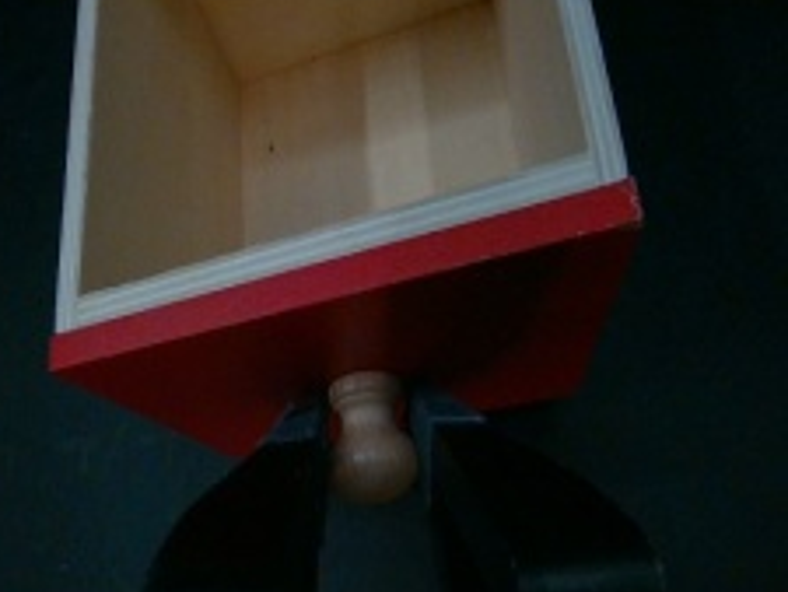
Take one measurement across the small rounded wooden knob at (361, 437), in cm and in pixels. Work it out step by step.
Real size ≈ 1.7 cm
Edge pixels: (335, 439), (409, 435)
Size in the image = √((409 − 335)² + (439 − 435)²) = 74 px
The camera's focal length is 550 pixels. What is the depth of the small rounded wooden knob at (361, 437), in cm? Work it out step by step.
Depth = focal length × real size ÷ size in the image = 550 × 1.7 ÷ 74 = 12.6 cm
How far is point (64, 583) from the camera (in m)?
0.22
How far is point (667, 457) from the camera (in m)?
0.16
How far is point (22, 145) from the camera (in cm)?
27.1
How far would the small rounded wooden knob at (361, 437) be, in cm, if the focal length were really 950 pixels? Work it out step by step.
Depth = focal length × real size ÷ size in the image = 950 × 1.7 ÷ 74 = 21.8 cm
